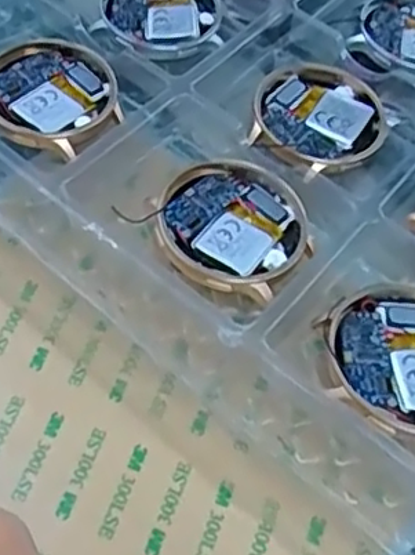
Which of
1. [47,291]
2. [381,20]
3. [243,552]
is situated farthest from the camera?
[381,20]

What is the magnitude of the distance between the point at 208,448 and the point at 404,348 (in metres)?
0.062

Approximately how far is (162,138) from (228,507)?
11.5cm

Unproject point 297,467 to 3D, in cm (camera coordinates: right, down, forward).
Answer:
(2.5, 5.3, 22.7)

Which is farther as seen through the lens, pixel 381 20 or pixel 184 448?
pixel 381 20

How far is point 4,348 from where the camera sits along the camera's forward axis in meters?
0.237

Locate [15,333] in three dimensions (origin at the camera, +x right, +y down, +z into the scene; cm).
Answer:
(-5.9, 1.7, 23.9)

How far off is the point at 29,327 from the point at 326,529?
10.3 centimetres

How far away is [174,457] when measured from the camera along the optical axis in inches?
8.93

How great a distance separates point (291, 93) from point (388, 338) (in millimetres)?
94

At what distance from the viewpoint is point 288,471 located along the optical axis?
0.743 feet

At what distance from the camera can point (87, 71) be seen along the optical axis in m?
0.256

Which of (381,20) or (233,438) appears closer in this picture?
(233,438)

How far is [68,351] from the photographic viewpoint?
238 mm

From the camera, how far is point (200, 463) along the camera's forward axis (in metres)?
0.227

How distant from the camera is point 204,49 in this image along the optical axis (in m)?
0.273

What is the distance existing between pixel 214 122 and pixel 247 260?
0.204 ft

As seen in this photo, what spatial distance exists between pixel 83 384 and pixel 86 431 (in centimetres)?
1.4

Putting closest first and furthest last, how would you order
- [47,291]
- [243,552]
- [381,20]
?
[243,552]
[47,291]
[381,20]

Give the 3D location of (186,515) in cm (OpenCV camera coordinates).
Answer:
(-0.6, 6.4, 22.0)

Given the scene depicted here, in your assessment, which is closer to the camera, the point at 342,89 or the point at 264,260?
the point at 264,260

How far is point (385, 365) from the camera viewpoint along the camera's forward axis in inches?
8.41

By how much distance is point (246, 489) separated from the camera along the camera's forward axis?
22.4 cm
